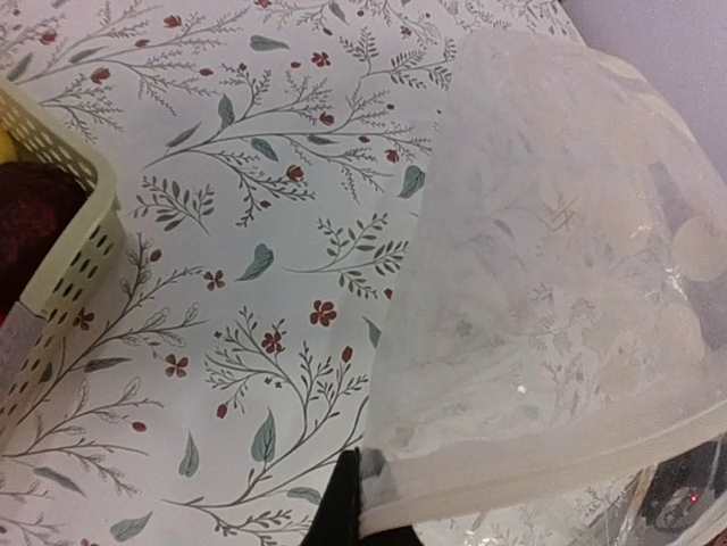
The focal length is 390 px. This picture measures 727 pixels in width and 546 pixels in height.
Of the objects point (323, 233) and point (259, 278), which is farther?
point (323, 233)

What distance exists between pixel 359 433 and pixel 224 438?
3.22 inches

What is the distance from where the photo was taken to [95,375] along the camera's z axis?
176mm

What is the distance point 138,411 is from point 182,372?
35 millimetres

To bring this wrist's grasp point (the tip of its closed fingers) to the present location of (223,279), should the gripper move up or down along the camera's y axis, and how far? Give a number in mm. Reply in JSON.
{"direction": "up", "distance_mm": 45}

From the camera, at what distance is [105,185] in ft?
0.413

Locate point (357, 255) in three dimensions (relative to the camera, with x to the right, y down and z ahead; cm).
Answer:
(-0.2, -0.8, 25.2)

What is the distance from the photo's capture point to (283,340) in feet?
0.728

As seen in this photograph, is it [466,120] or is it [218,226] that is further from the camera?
[466,120]

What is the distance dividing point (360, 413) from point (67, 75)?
313 mm

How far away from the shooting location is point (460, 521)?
9.39 inches

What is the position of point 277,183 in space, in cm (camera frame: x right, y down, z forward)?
(-5.3, -5.4, 24.3)

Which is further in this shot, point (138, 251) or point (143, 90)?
point (143, 90)

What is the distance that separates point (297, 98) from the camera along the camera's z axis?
10.37 inches

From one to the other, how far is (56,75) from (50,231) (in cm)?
16.8

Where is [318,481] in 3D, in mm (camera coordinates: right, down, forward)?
(-25, 129, 208)

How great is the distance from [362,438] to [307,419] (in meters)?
0.038

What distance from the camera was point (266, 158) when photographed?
244mm

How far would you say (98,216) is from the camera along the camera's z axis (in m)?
0.122

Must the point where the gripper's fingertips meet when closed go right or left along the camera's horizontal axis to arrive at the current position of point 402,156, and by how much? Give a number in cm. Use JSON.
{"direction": "right", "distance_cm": 3.2}

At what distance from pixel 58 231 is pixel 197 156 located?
0.113 metres

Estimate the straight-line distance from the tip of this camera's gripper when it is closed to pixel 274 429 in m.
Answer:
0.131

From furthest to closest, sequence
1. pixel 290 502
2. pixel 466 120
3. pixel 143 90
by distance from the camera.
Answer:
pixel 466 120 → pixel 143 90 → pixel 290 502

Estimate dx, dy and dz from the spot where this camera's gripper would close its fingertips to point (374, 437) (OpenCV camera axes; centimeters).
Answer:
(0.9, 5.4, 13.3)

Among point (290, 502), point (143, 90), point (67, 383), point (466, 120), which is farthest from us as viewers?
point (466, 120)

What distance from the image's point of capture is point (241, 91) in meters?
0.249

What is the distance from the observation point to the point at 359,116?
27.9 centimetres
